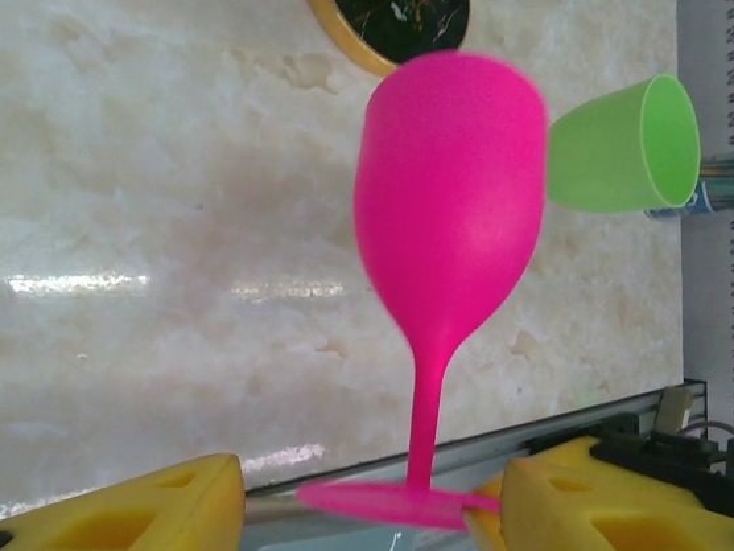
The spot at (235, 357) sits 32 cm from the camera.
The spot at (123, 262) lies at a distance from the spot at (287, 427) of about 15 cm.
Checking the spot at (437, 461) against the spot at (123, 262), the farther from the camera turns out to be the spot at (437, 461).
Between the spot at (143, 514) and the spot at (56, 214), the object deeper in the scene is the spot at (56, 214).
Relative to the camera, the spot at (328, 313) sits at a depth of 36 cm.
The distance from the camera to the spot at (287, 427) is 34 cm.
